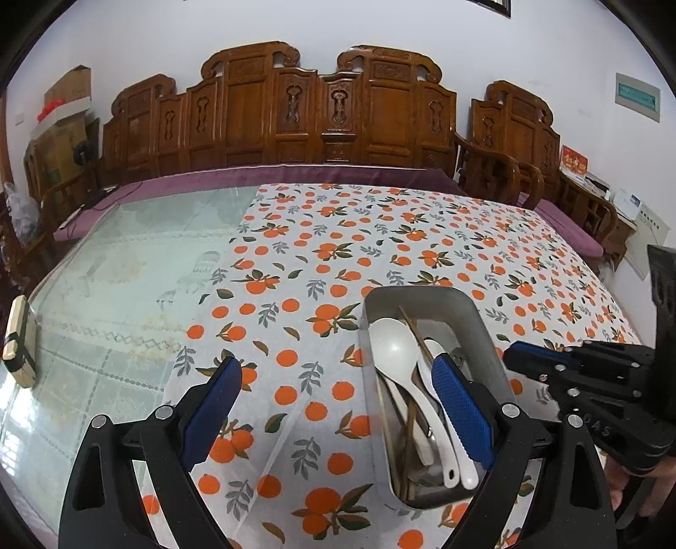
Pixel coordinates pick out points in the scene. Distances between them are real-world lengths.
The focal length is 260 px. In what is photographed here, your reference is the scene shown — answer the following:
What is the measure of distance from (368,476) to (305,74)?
55.63 inches

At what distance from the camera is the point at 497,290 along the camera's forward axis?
1.146 feet

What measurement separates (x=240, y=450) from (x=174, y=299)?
231 millimetres

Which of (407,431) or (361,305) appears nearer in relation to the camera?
(407,431)

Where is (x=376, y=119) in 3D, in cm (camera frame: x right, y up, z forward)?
(18.6, 80.6, 105.2)

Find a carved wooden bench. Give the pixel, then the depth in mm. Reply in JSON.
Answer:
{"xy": [296, 110], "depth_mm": 1024}

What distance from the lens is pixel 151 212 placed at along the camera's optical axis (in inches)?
20.42

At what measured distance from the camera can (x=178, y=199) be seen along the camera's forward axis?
569 mm

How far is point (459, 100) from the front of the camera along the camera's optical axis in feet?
3.27

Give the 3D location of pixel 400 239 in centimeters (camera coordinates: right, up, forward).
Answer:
(10.8, 8.2, 43.5)

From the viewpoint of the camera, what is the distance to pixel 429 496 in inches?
6.04

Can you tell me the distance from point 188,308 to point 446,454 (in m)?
0.33

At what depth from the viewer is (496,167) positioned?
0.76 meters

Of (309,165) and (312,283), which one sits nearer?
(312,283)

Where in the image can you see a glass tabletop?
(127, 254)

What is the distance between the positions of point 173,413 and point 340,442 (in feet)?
0.55

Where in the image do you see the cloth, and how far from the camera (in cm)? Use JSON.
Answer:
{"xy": [321, 237], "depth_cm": 42.8}

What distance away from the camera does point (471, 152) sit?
903mm

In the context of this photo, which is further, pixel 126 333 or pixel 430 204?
pixel 430 204

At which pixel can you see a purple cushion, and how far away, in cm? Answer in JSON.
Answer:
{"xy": [271, 173], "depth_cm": 99.0}

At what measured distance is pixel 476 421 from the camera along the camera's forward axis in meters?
0.07
